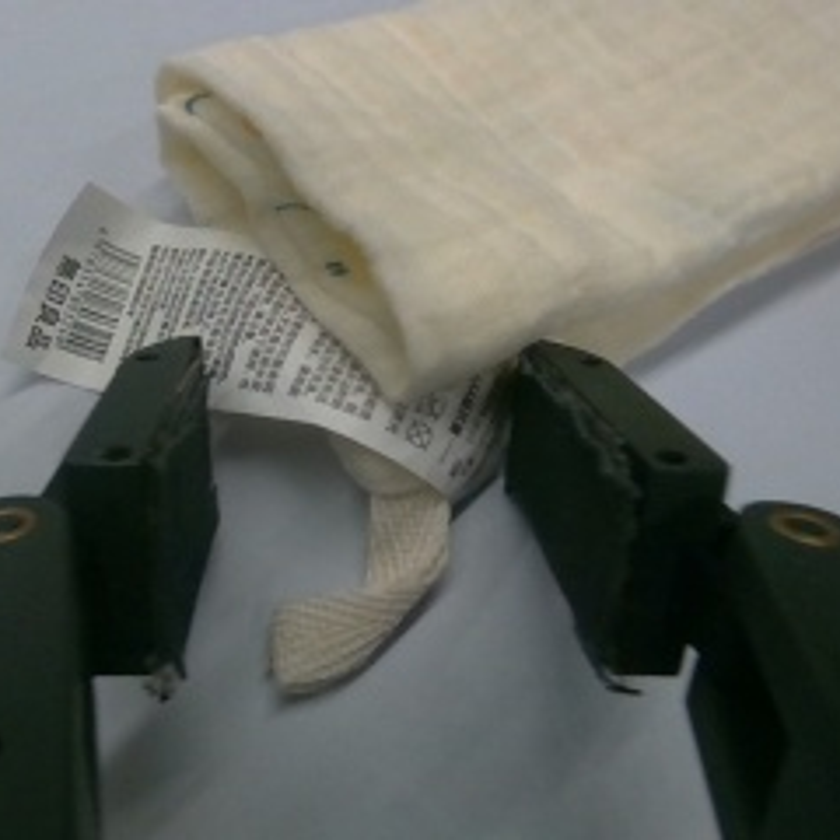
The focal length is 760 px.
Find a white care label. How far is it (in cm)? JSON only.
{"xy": [138, 281], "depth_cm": 11.3}
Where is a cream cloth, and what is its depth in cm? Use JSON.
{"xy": [509, 169], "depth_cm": 11.6}
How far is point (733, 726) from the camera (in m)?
0.069
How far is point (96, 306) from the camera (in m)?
0.112
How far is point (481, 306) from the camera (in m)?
0.105
